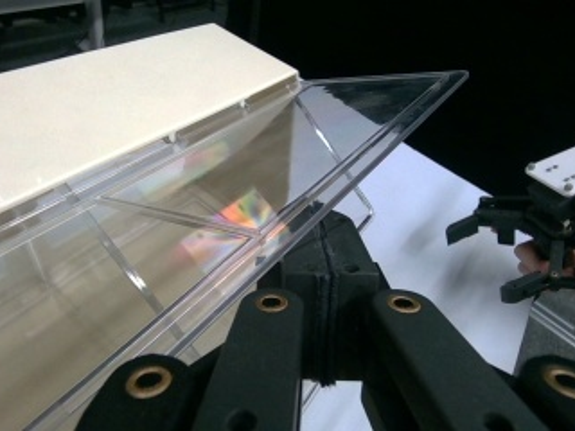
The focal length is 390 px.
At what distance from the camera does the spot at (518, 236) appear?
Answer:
Looks like 58.7 centimeters.
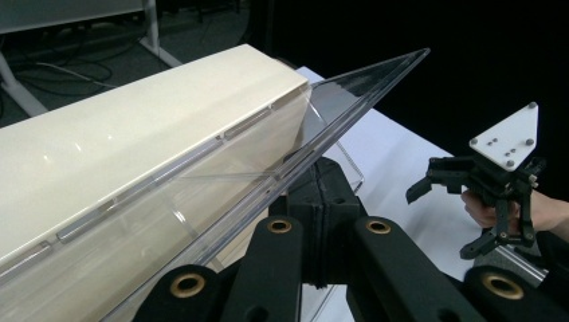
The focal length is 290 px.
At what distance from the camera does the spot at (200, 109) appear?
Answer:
Looks like 16.8 centimeters.
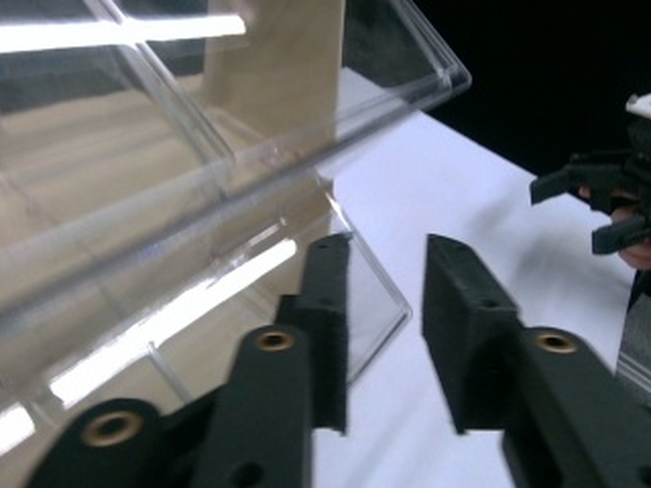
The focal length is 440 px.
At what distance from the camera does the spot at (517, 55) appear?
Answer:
Looks like 98.3 centimeters.
